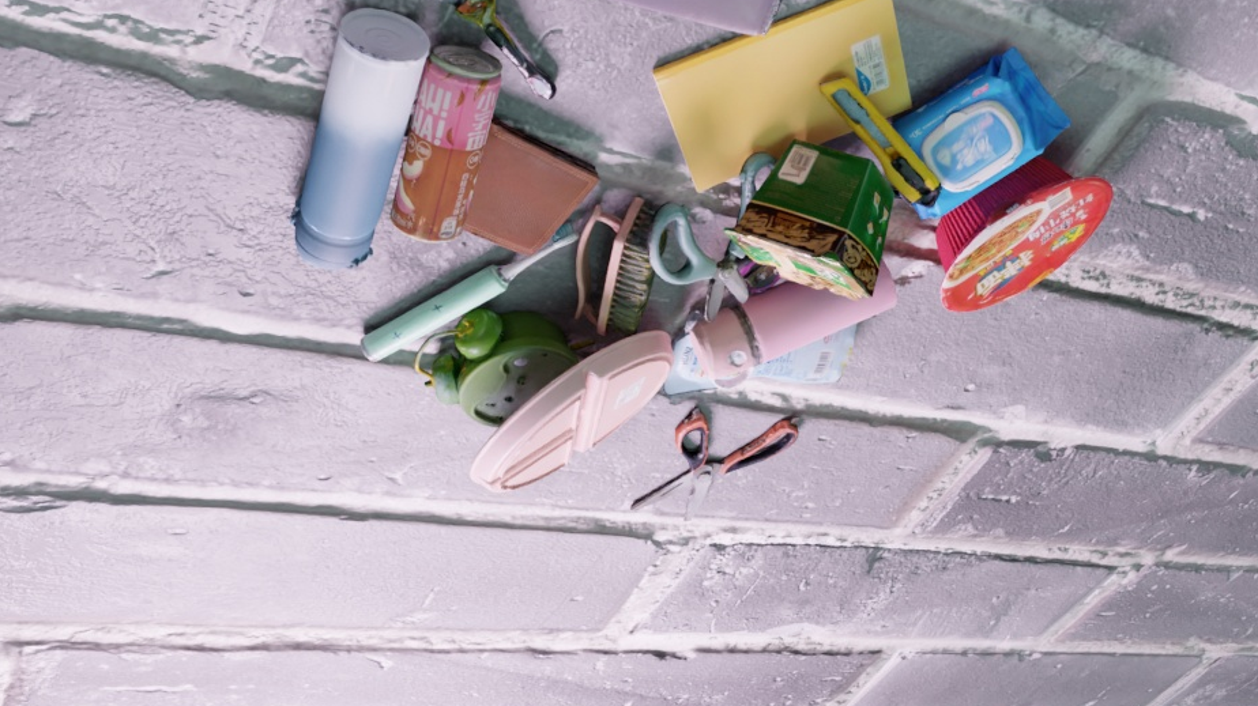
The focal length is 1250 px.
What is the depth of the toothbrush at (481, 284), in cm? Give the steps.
Opposite edges: (363, 354), (575, 235)
Actual size across the view ≈ 21.7 cm
Size in the image = √((575 − 363)² + (354 − 235)²) = 243 px
Depth = focal length × actual size ÷ size in the image = 1250 × 21.7 ÷ 243 = 111.6 cm
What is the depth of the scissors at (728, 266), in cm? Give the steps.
Opposite edges: (746, 158), (718, 309)
Actual size across the view ≈ 13.4 cm
Size in the image = √((746 − 718)² + (309 − 158)²) = 154 px
Depth = focal length × actual size ÷ size in the image = 1250 × 13.4 ÷ 154 = 108.8 cm
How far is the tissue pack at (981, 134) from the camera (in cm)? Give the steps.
Opposite edges: (913, 207), (1063, 110)
Actual size across the view ≈ 15.7 cm
Size in the image = √((1063 − 913)² + (207 − 110)²) = 179 px
Depth = focal length × actual size ÷ size in the image = 1250 × 15.7 ÷ 179 = 109.6 cm
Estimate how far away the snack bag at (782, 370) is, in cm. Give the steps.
Opposite edges: (673, 364), (850, 356)
Actual size across the view ≈ 18.1 cm
Size in the image = √((850 − 673)² + (364 − 356)²) = 177 px
Depth = focal length × actual size ÷ size in the image = 1250 × 18.1 ÷ 177 = 127.8 cm
